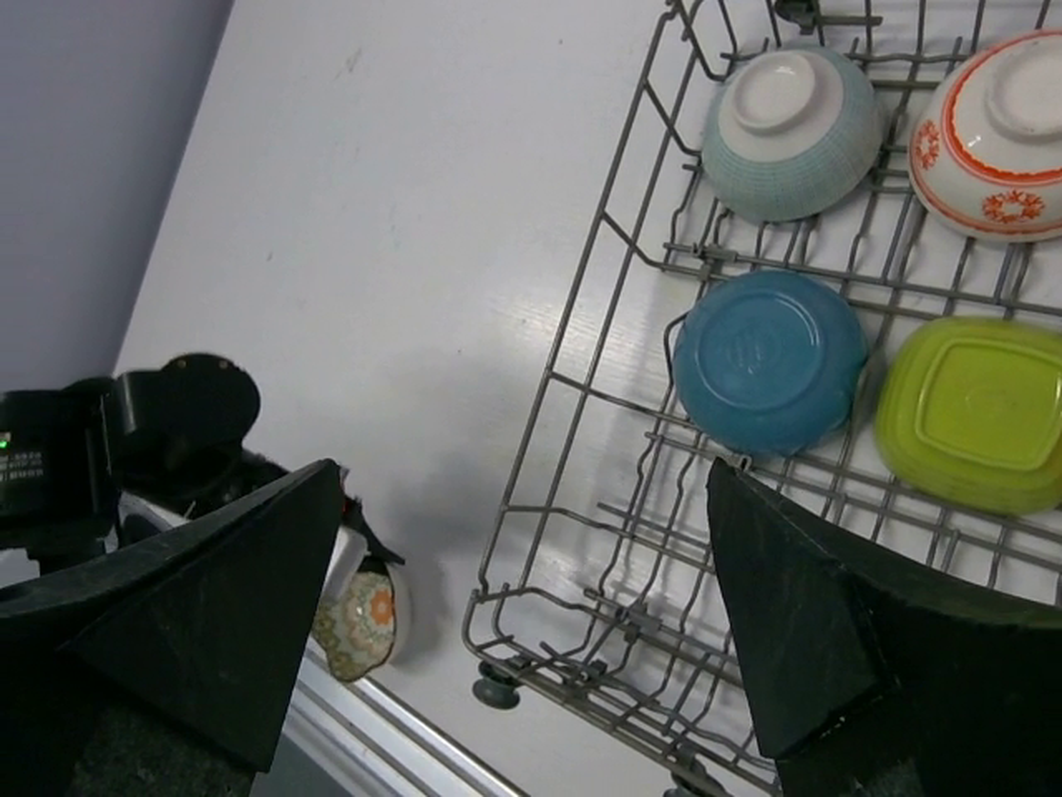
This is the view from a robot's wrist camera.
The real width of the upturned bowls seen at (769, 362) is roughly 10.4 cm.
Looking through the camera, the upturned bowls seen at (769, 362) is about 36.6 cm away.
